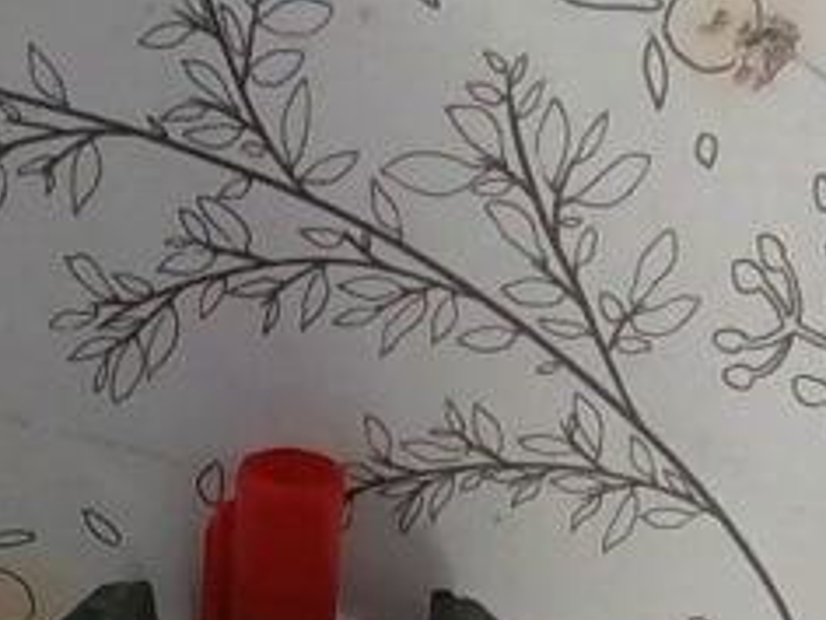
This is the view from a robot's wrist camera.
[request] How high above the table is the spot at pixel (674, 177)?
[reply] It's 0.000 metres up.
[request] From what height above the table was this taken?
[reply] It's 0.132 metres up.
